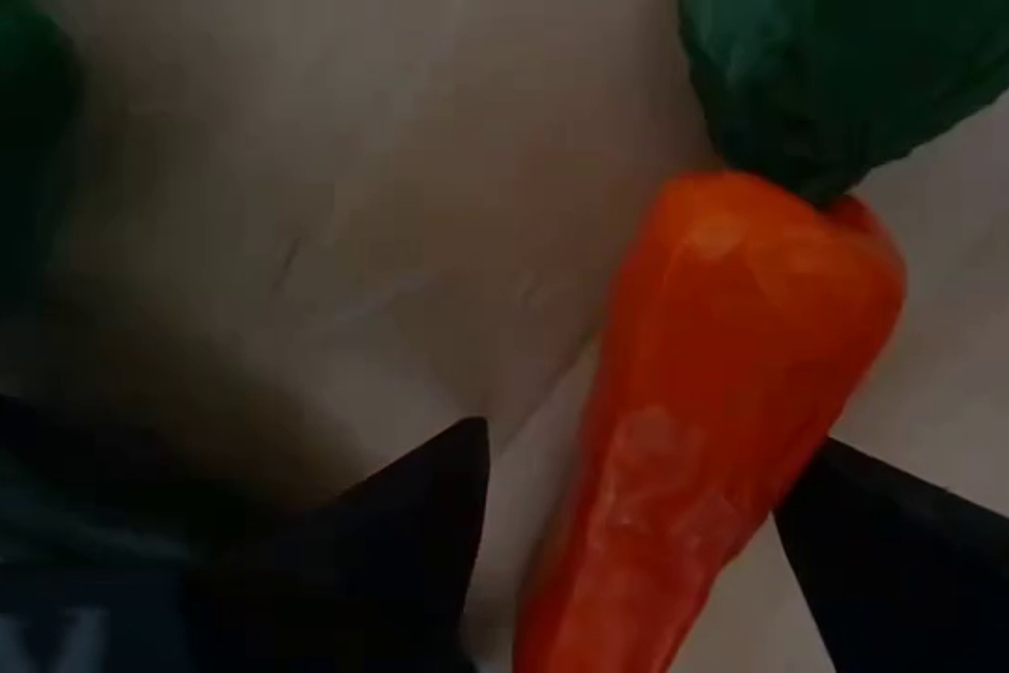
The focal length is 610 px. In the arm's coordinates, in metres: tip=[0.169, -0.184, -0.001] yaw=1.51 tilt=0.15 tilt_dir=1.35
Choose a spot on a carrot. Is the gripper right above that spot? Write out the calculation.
Carrot: pixel (725, 391)
Spot straight below the gripper: (633, 447)
Error right in the picture ≈ 0.003 m
Error up in the picture ≈ 0.025 m
Picture right, in the arm's axes = (cos(yaw), sin(yaw)) = (cos(1.51), sin(1.51)) = (0.061, 0.998)
Picture up, in the arm's axes = (-sin(yaw), cos(yaw)) = (-0.998, 0.061)
Move = error right · picture right + error up · picture up = 0.003 · (0.061, 0.998) + 0.025 · (-0.998, 0.061) = (-0.025, 0.005) m
Target = tip + move = (0.169, -0.184) + (-0.025, 0.005) = (0.144, -0.179) m
Length of the move = √((-0.025)² + 0.005²) = 0.025 m
Lined up (within 0.02 m)? 0.025 ≥ 0.02, so no
